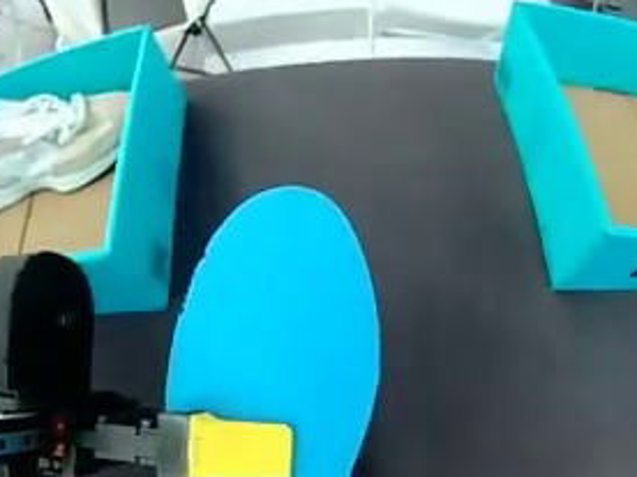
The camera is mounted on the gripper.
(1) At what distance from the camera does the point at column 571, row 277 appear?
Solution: approximately 0.444 m
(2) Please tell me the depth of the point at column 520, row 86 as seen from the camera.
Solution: approximately 0.516 m
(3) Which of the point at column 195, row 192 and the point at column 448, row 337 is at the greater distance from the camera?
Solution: the point at column 195, row 192
